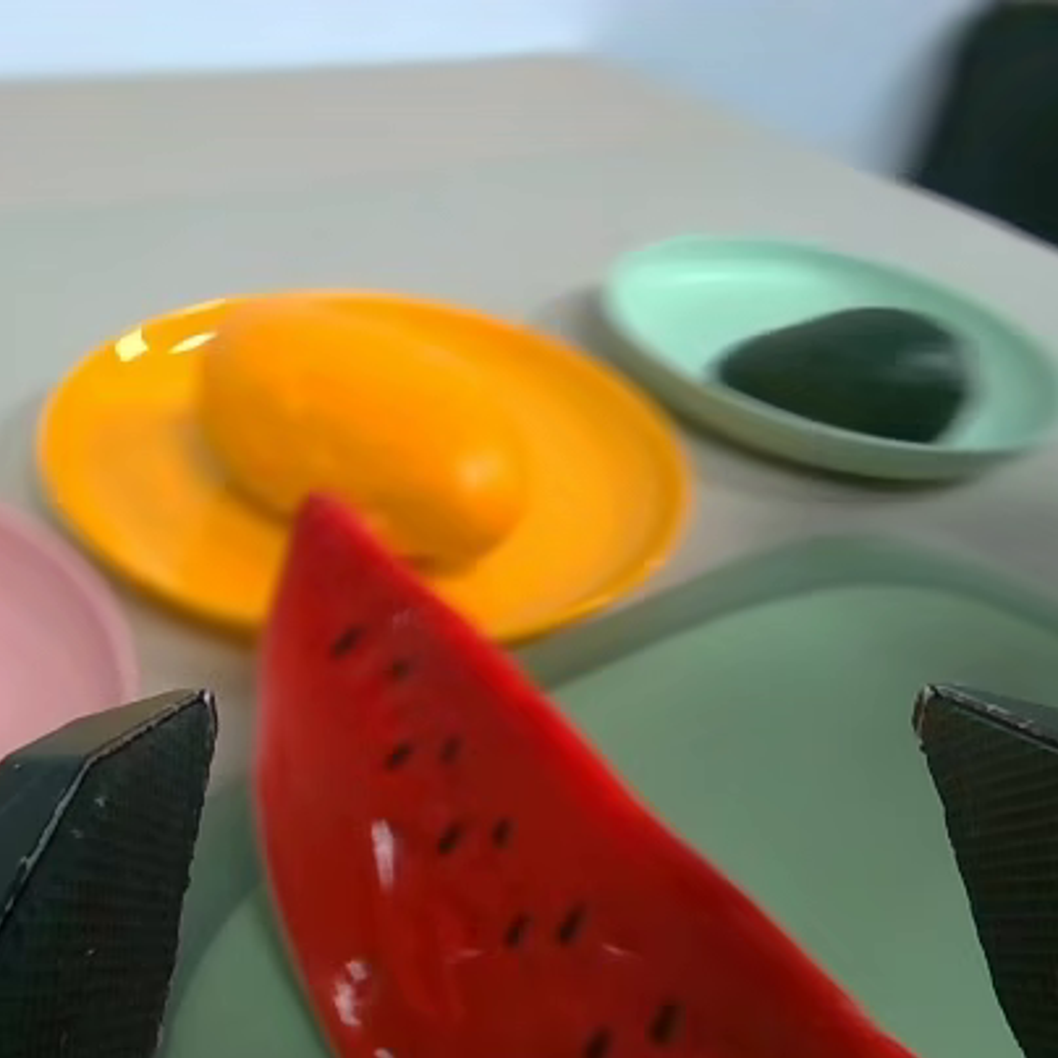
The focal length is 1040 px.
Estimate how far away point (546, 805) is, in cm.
13.2
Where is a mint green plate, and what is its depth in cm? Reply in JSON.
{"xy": [671, 307], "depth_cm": 43.4}
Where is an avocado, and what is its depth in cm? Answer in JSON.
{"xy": [875, 373], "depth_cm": 35.9}
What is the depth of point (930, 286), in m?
0.45
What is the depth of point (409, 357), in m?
0.28
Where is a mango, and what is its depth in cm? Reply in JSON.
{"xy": [339, 404], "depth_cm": 27.0}
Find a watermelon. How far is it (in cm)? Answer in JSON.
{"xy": [585, 1035], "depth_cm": 12.6}
